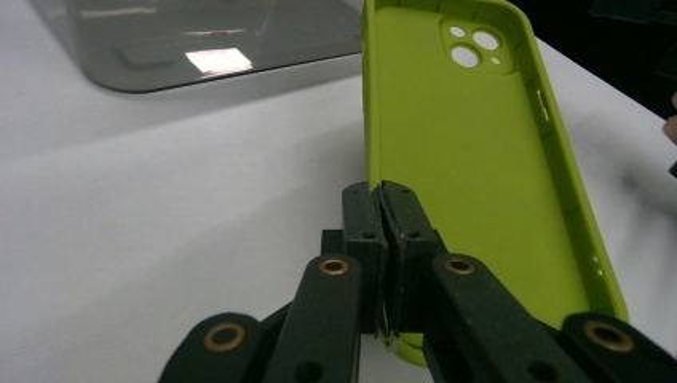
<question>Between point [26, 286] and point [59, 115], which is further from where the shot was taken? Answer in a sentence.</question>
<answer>That's point [59, 115].</answer>
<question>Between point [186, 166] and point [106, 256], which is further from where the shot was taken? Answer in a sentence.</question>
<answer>That's point [186, 166].</answer>
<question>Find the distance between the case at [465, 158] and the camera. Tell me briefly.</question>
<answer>Estimated at 4.8 inches.</answer>
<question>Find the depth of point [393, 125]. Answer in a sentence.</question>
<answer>The camera is 5.0 inches from point [393, 125].</answer>
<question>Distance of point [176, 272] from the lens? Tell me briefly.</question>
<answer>Somewhere near 4.6 inches.</answer>
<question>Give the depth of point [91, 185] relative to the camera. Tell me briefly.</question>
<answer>5.0 inches or so.</answer>
